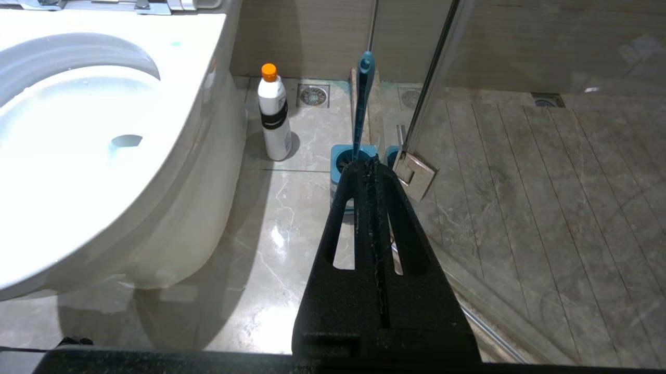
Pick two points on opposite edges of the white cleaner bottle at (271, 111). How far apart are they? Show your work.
Actual span ≈ 5.6 cm
Edges: (260, 113), (287, 110)
Span in the image = sqrt((287 - 260)^2 + (113 - 110)^2) = 27 px
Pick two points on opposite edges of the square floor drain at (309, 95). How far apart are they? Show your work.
Actual span ≈ 8.5 cm
Edges: (298, 95), (328, 96)
Span in the image = sqrt((328 - 298)^2 + (96 - 95)^2) = 30 px
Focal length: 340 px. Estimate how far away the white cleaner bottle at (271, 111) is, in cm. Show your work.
Depth = focal length * actual span / span in the image = 340 * 5.6 / 27 = 70.5 cm
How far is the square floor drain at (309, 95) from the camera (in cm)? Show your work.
Depth = focal length * actual span / span in the image = 340 * 8.5 / 30 = 96.3 cm
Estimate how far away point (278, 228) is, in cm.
73.1
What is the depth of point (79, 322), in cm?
63.3
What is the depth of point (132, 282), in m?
0.616
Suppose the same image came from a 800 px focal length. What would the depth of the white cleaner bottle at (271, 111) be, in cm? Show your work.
Depth = focal length * actual span / span in the image = 800 * 5.6 / 27 = 165.9 cm
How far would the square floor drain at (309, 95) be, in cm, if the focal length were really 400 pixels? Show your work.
Depth = focal length * actual span / span in the image = 400 * 8.5 / 30 = 113.3 cm
